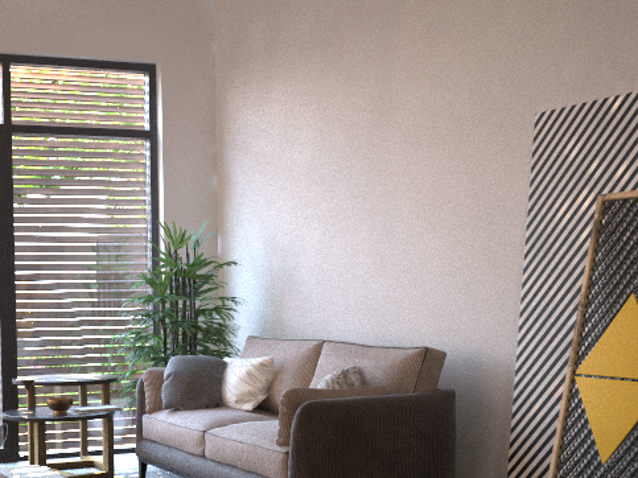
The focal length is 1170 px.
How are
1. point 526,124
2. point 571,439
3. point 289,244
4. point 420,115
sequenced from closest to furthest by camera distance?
point 571,439, point 526,124, point 420,115, point 289,244

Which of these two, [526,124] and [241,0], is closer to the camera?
[526,124]

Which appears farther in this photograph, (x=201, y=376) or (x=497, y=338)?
(x=201, y=376)

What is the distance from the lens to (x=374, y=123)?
273 inches

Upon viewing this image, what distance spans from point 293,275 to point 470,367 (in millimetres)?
2023

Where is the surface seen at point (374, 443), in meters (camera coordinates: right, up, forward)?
(0.27, -0.98, 5.58)

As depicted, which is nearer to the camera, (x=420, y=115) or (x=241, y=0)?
(x=420, y=115)

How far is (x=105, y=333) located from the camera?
28.3 ft

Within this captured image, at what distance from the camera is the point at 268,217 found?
815cm

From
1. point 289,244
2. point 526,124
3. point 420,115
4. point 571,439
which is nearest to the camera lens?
point 571,439

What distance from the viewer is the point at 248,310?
8422mm

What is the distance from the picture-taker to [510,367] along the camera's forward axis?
580 cm

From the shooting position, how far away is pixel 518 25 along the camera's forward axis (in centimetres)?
581

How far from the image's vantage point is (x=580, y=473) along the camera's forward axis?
5.10 m

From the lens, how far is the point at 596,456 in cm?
482

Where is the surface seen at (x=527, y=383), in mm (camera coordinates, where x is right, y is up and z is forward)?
(962, -672, 5474)

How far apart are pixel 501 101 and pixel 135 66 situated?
3.68m

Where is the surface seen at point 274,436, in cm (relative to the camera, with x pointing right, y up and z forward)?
(-22, -99, 583)

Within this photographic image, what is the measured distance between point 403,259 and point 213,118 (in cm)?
282

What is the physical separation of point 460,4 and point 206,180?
3182 mm

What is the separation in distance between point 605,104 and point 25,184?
459 cm

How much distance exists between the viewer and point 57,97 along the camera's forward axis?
28.0ft

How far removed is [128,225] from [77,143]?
2.34 feet
